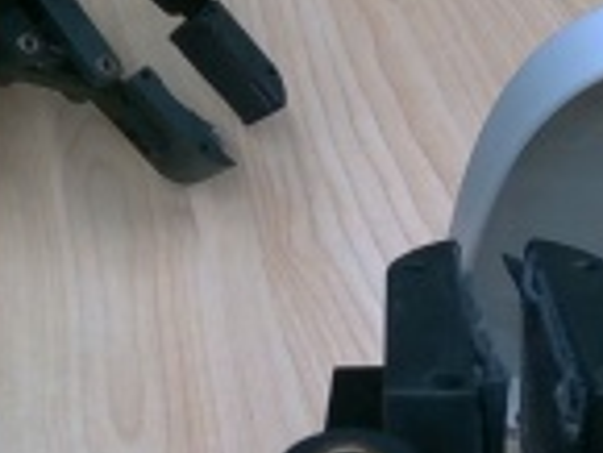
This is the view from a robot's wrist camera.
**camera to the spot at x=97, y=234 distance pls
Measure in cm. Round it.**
29

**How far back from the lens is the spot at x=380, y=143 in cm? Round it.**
33

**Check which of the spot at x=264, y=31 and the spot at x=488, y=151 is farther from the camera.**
spot at x=264, y=31

